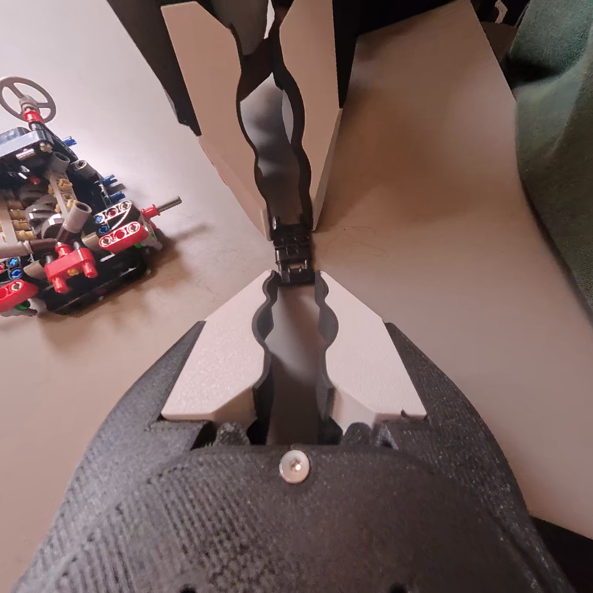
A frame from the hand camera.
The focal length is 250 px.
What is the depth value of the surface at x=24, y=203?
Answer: 14.0cm
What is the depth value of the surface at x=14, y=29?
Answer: 22.0cm
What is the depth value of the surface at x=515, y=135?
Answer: 18.4cm
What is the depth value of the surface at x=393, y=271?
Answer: 15.8cm
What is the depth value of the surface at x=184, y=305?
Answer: 15.3cm
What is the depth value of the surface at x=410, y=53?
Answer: 20.7cm
